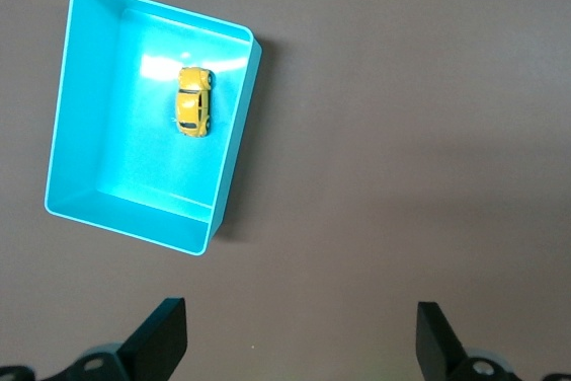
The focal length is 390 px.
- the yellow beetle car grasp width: 0.048 m.
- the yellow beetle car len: 0.103 m.
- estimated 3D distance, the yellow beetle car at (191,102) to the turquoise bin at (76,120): 0.168 m.
